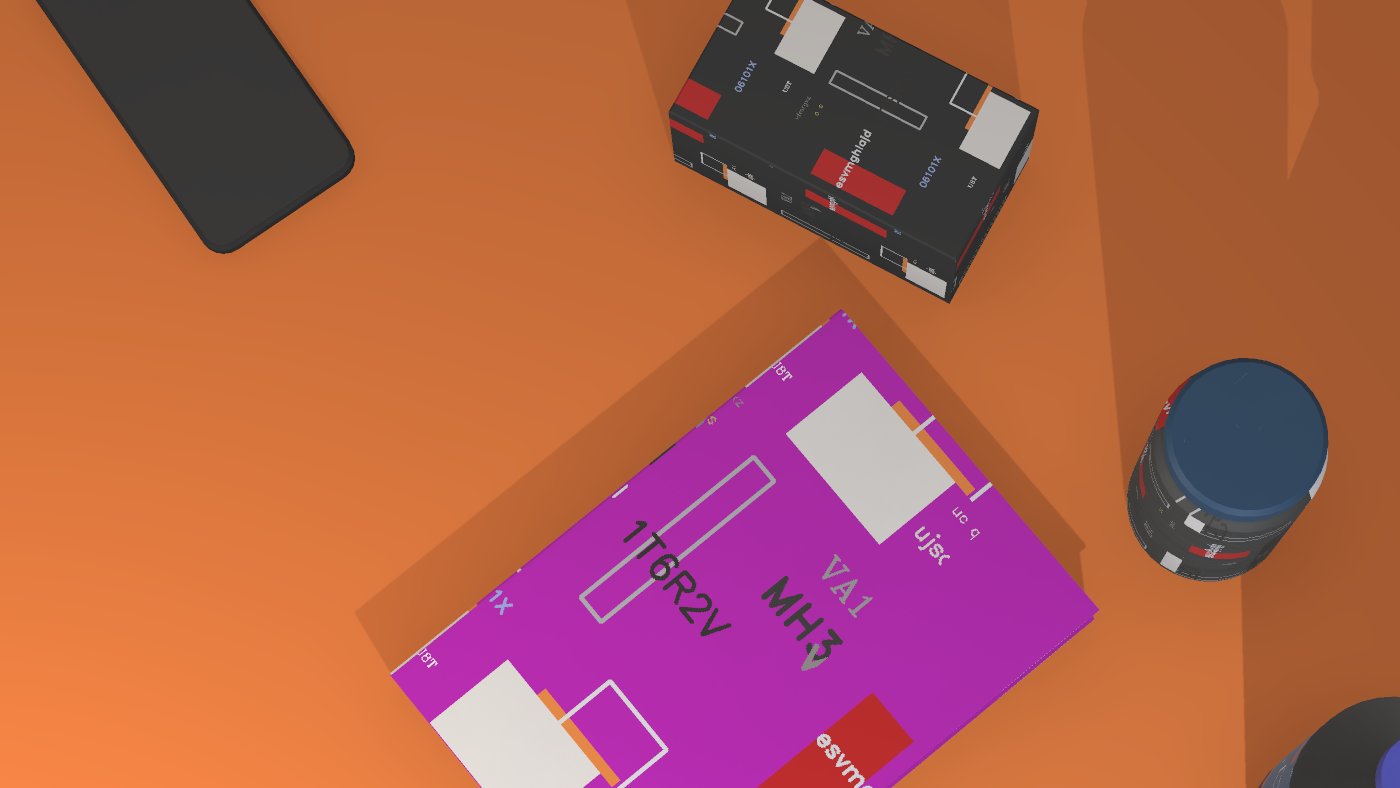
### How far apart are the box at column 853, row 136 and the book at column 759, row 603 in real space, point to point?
0.2 m

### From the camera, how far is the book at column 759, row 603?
1.4 m

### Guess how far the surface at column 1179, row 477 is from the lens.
1.3 m

